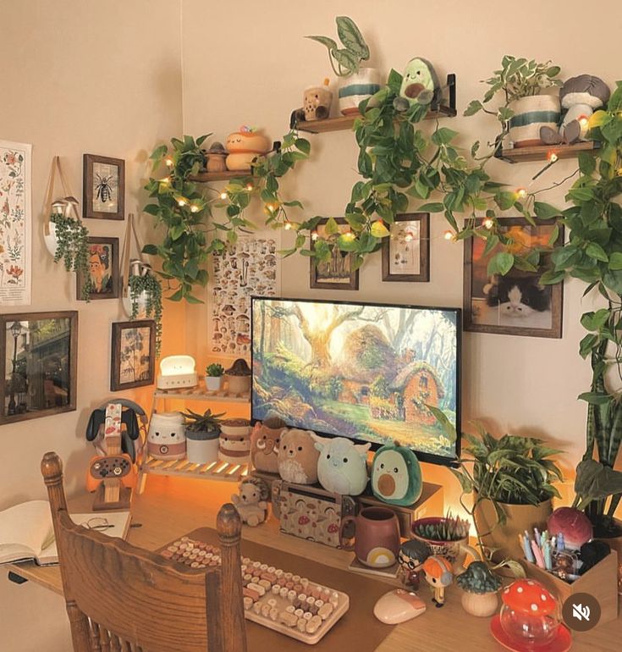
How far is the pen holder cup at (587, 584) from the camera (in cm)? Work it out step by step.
Edges: (520, 561), (617, 561)
Physical size ≈ 22.5 cm
Size in the image = 617 − 520 = 97 px
Focal length ≈ 670 px
Depth = focal length × physical size ÷ size in the image = 670 × 22.5 ÷ 97 = 155.4 cm
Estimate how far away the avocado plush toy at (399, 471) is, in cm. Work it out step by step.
Edges: (395, 443), (395, 506)
Physical size ≈ 18.0 cm
Size in the image = 506 − 443 = 63 px
Depth = focal length × physical size ÷ size in the image = 670 × 18.0 ÷ 63 = 191.4 cm
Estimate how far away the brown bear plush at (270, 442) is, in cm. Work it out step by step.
Edges: (271, 417), (262, 473)
Physical size ≈ 18.7 cm
Size in the image = √((271 − 262)² + (473 − 417)²) = 57 px
Depth = focal length × physical size ÷ size in the image = 670 × 18.7 ÷ 57 = 219.8 cm
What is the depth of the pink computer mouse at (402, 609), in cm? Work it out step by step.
Edges: (374, 616), (421, 598)
Physical size ≈ 11.9 cm
Size in the image = √((421 − 374)² + (616 − 598)²) = 50 px
Depth = focal length × physical size ÷ size in the image = 670 × 11.9 ÷ 50 = 159.5 cm
